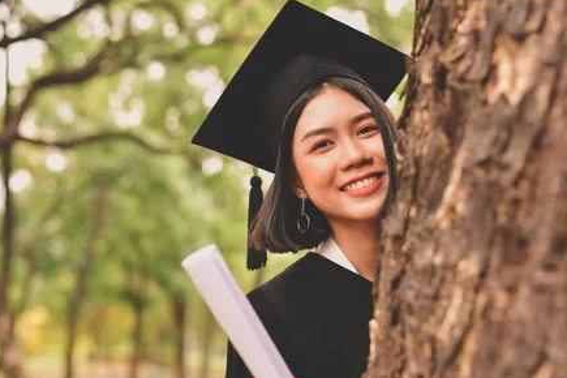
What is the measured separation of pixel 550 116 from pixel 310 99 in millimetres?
1390

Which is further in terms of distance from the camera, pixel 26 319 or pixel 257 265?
pixel 26 319

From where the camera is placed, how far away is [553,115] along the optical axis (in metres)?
1.02

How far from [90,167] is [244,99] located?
51.1 ft

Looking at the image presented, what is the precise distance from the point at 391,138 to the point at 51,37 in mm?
14288

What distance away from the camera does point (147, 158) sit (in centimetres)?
1712

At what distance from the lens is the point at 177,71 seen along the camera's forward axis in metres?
14.4

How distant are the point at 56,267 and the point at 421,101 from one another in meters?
23.8

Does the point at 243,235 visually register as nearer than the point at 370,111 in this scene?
No

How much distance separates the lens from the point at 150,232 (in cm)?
2262

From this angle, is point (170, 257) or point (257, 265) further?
point (170, 257)

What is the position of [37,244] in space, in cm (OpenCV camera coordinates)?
(-711, 160, 2390)

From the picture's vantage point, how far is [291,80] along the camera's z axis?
2505mm

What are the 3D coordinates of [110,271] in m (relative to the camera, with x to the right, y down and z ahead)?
(-5.54, 2.65, 26.36)

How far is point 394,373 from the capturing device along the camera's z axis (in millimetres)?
1240

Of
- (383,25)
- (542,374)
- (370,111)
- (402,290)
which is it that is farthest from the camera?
(383,25)

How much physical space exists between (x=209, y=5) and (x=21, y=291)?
55.4ft

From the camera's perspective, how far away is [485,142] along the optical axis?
1100 millimetres

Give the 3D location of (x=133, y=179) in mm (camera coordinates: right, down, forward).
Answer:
(-3325, -217, 18256)

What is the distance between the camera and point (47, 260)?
2388 centimetres

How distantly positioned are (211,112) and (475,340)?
163 cm

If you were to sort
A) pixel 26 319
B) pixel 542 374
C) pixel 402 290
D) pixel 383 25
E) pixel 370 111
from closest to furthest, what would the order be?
pixel 542 374 → pixel 402 290 → pixel 370 111 → pixel 383 25 → pixel 26 319

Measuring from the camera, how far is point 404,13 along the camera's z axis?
39.1 feet
